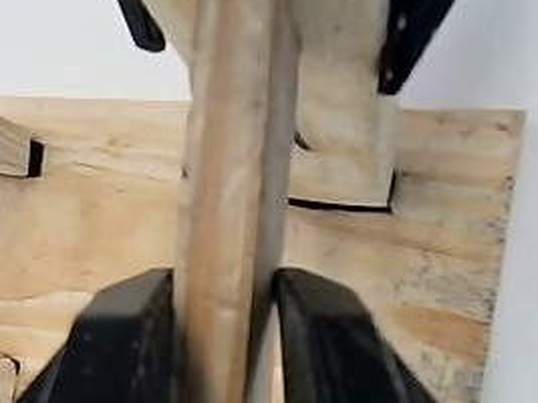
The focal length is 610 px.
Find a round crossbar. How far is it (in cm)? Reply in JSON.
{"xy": [230, 281], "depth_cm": 8.2}
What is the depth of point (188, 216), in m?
0.08
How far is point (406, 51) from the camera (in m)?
0.09
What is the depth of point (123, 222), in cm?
22.0
